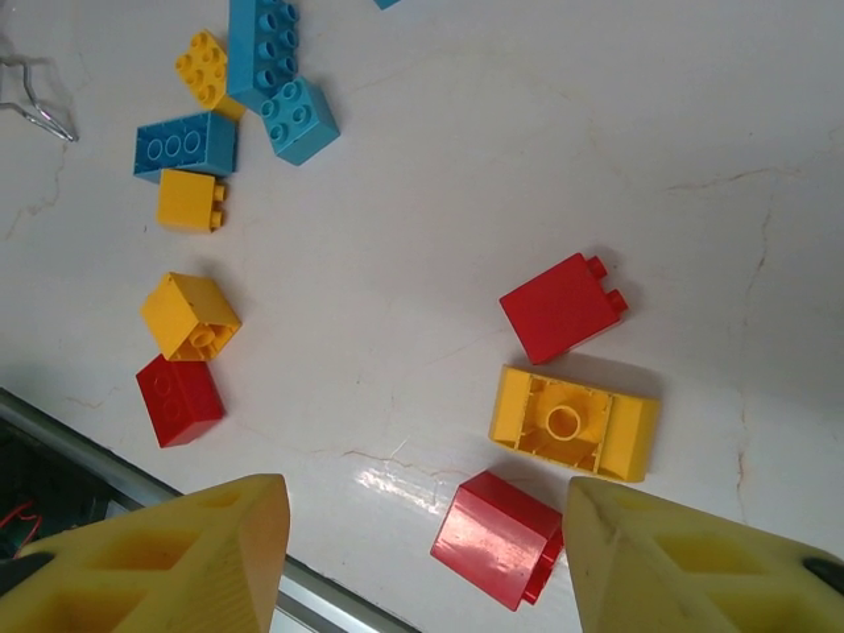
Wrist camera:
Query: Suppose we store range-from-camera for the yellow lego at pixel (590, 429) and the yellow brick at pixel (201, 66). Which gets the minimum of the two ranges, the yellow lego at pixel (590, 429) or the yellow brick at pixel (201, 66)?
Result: the yellow lego
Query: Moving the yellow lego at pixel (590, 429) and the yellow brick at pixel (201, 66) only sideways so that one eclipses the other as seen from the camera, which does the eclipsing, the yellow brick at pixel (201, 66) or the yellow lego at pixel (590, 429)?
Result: the yellow lego
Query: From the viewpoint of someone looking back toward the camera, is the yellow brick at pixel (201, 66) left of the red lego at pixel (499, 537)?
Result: no
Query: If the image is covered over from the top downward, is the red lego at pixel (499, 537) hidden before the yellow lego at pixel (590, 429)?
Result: no
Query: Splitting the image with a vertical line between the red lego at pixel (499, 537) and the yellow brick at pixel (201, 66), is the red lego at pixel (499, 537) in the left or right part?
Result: right
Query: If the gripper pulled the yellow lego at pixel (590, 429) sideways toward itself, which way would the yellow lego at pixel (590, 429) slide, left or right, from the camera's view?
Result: left
